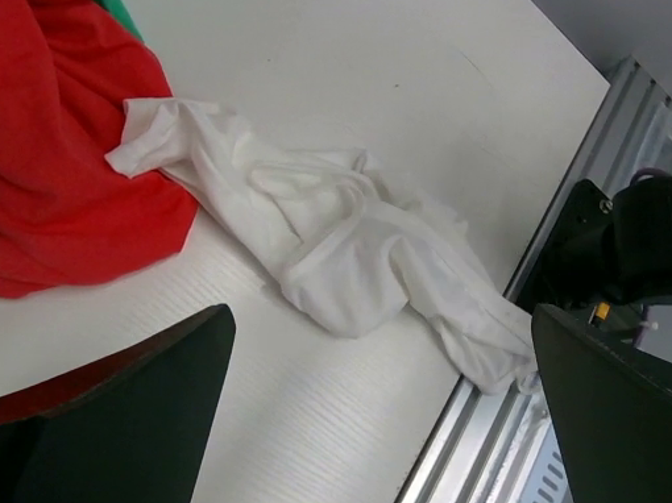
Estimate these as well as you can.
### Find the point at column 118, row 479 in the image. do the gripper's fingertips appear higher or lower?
higher

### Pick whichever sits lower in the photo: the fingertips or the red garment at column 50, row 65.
the fingertips

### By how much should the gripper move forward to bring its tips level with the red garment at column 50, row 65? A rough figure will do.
174 mm

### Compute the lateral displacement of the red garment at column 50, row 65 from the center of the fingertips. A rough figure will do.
left: 181 mm

